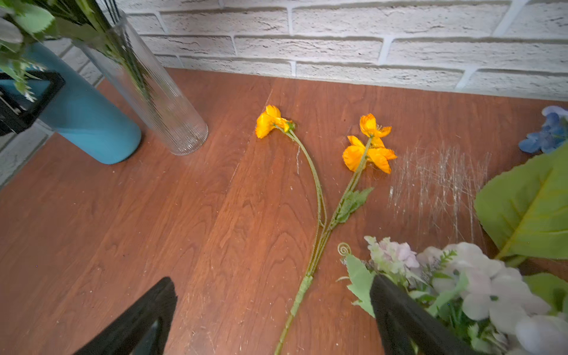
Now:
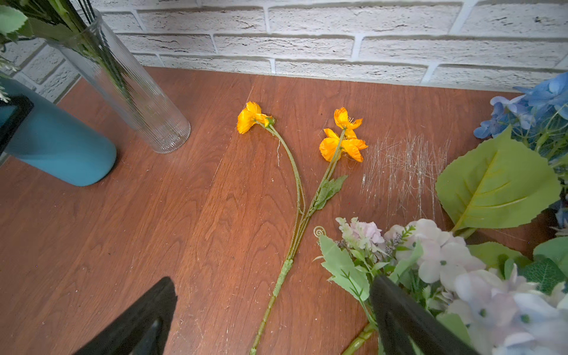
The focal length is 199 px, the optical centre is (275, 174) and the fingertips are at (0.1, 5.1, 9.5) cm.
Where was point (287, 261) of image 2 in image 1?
[307, 277]
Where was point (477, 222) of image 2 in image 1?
[528, 250]
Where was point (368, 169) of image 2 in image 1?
[396, 181]
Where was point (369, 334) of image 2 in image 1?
out of view
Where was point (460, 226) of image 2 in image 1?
[507, 252]
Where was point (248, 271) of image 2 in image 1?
[264, 285]
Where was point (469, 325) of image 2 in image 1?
out of view
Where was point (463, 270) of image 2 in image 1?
[521, 310]
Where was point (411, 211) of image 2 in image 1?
[446, 231]
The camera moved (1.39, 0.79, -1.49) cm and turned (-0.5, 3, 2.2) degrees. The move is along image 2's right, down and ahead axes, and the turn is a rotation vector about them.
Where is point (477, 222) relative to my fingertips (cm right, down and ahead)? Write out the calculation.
Match in image 1: (528, 250)
Lens distortion: small
Without the rotation = (528, 250) rotated by (0.5, -3, -2.2) degrees = (504, 234)
Parallax in x = 504 - 477 = 27 px
Pixels from centre = 504 - 275 = 229 px
Depth = (focal length * move right - pixels from centre * move ahead) / parallax = (199 * 1.39 - 229 * (-1.49)) / 27 = (276.61 - (-341.21)) / 27 = 617.82 / 27 = 22.9 cm
Right of the camera: about 23.4 cm
Down from the camera: about 5.2 cm
From the fingertips = (right, down, depth) - fingertips = (23.4, 5.2, 22.9) - (0.1, 5.1, 9.5) = (23.3, 0.1, 13.4) cm
Between the fingers? no
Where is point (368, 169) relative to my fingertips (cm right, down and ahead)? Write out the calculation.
Match in image 1: (396, 181)
Lens distortion: small
Without the rotation = (396, 181) rotated by (0.5, -3, -2.2) degrees = (382, 175)
Parallax in x = 382 - 368 = 14 px
Pixels from centre = 382 - 275 = 107 px
Depth = (focal length * move right - pixels from centre * move ahead) / parallax = (199 * 1.39 - 107 * (-1.49)) / 14 = (276.61 - (-159.43)) / 14 = 436.04 / 14 = 31.1 cm
Right of the camera: about 14.7 cm
Down from the camera: about -0.8 cm
From the fingertips = (right, down, depth) - fingertips = (14.7, -0.8, 31.1) - (0.1, 5.1, 9.5) = (14.6, -5.9, 21.6) cm
Between the fingers? no
